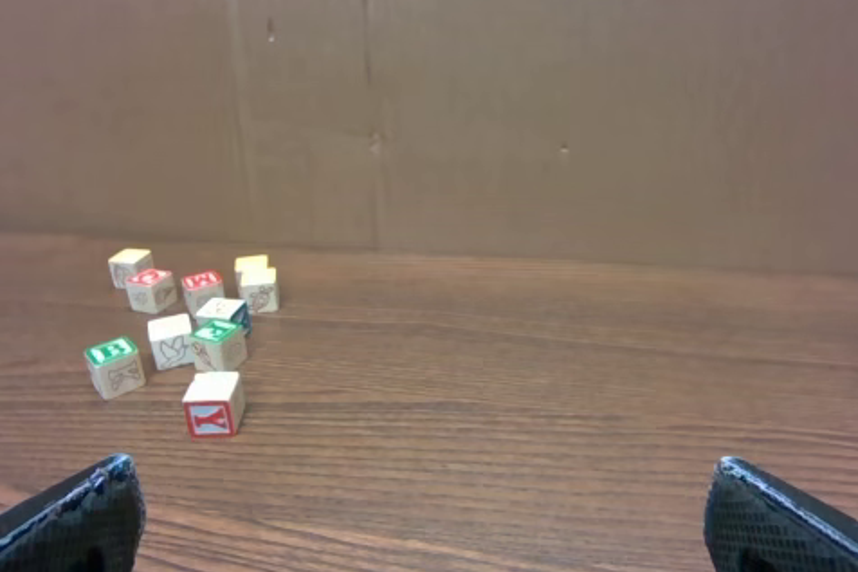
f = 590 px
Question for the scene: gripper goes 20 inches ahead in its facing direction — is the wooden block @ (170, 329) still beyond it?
no

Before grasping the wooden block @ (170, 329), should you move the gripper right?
no

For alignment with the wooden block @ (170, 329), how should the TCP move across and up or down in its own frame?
7.7 inches to the left; 6.1 inches down

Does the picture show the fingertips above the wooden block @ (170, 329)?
no

